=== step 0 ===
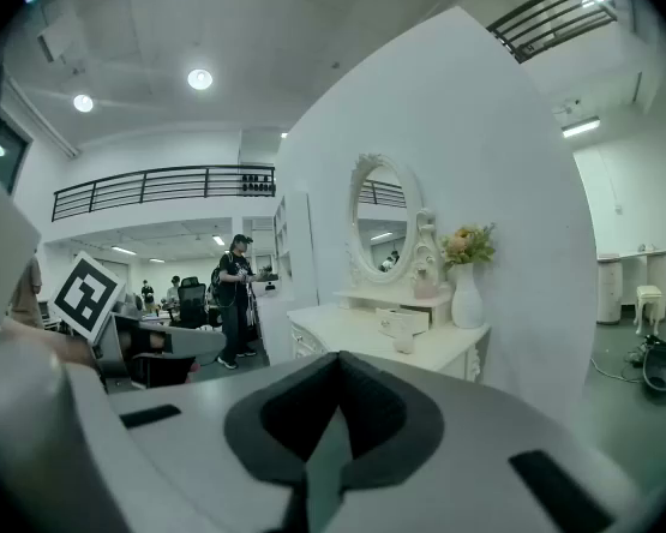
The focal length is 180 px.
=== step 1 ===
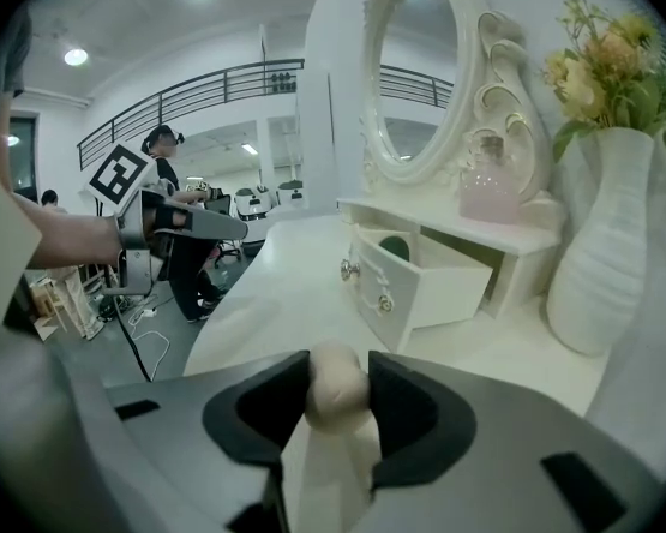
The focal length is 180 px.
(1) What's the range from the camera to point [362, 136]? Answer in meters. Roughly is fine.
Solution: 0.6 m
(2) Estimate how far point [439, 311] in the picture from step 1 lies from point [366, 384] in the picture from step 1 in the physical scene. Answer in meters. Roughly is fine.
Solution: 0.1 m
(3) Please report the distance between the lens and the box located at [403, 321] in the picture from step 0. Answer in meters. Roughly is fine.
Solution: 0.5 m
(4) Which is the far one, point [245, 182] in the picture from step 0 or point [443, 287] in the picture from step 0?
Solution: point [245, 182] in the picture from step 0
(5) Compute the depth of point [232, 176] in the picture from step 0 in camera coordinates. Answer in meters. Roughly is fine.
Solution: 3.5 m
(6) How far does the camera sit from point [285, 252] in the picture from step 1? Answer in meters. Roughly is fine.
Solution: 0.4 m
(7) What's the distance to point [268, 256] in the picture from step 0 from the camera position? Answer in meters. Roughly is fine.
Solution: 4.1 m
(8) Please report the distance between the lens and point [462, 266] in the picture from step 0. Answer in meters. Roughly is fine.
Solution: 0.5 m
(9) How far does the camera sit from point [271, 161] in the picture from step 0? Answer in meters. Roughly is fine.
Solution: 4.1 m
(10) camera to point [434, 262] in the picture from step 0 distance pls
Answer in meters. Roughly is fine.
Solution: 0.6 m
